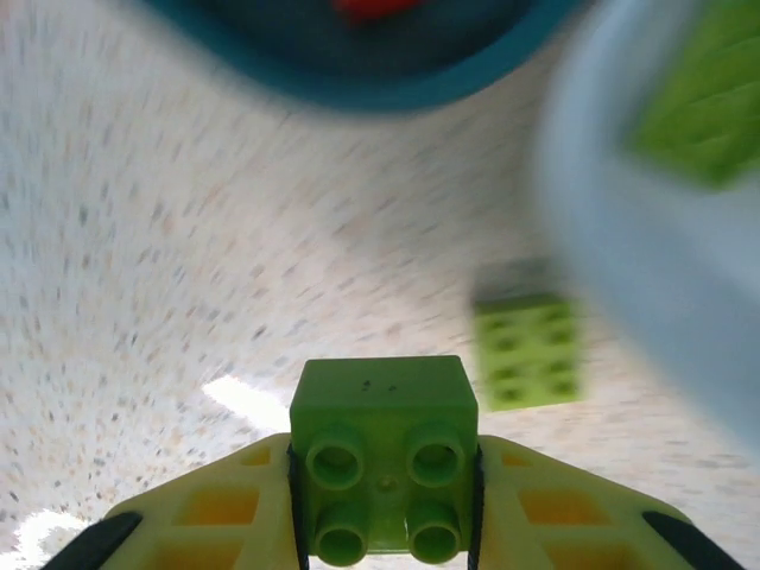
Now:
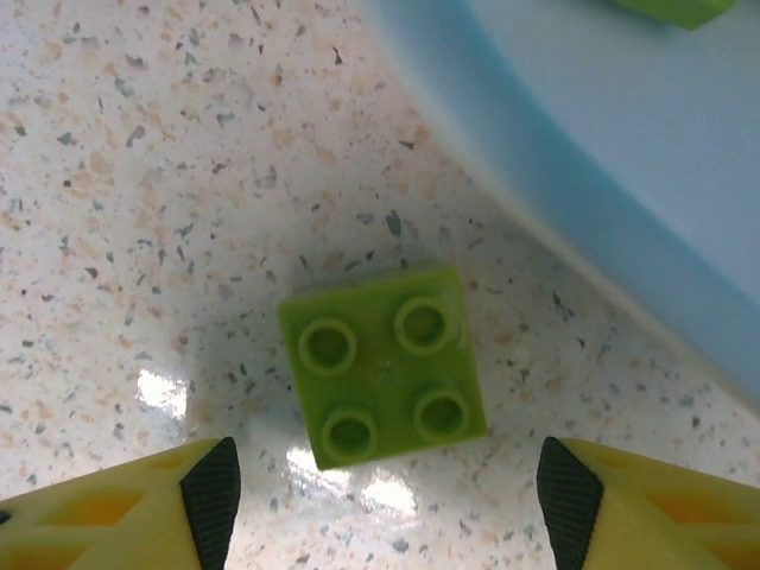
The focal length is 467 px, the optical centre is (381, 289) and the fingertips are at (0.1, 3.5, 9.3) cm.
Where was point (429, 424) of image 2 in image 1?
[554, 390]
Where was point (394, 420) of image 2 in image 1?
[535, 386]
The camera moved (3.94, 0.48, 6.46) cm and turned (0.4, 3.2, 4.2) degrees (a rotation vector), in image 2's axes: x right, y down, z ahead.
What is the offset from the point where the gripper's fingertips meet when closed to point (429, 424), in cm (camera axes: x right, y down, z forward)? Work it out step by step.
Same point in image 1: (554, 390)
Lens distortion: small
With the camera's turn undone = (554, 390) rotated by (-0.4, -3.2, -4.2) degrees = (532, 380)
Parallax in x = 532 - 429 = 103 px
Pixels from centre = 532 - 381 = 151 px
Depth = (focal length * move right - pixels from centre * move ahead) / parallax = (467 * 3.94 - 151 * 6.46) / 103 = (1839.98 - 975.46) / 103 = 864.52 / 103 = 8.4 cm
Right of the camera = (x - centre x) * depth / focal length = (429 - 381) * 8.4 / 467 = 0.9 cm
Down from the camera = (y - centre y) * depth / focal length = (424 - 289) * 8.4 / 467 = 2.4 cm
Offset = (right, down, depth) - fingertips = (0.9, 2.4, 8.4) - (0.1, 3.5, 9.3) = (0.8, -1.1, -0.9) cm
Would closing now pinch that exact spot? maybe
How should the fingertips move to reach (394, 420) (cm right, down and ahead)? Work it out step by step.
Same point in image 1: (535, 386)
Lens distortion: small
With the camera's turn undone = (535, 386) rotated by (-0.4, -3.2, -4.2) degrees = (513, 377)
Parallax in x = 513 - 394 = 119 px
Pixels from centre = 513 - 381 = 132 px
Depth = (focal length * move right - pixels from centre * move ahead) / parallax = (467 * 3.94 - 132 * 6.46) / 119 = (1839.98 - 852.72) / 119 = 987.26 / 119 = 8.3 cm
Right of the camera = (x - centre x) * depth / focal length = (394 - 381) * 8.3 / 467 = 0.2 cm
Down from the camera = (y - centre y) * depth / focal length = (420 - 289) * 8.3 / 467 = 2.3 cm
Offset = (right, down, depth) - fingertips = (0.2, 2.3, 8.3) - (0.1, 3.5, 9.3) = (0.1, -1.2, -1.0) cm
Would closing now pinch that exact spot? maybe
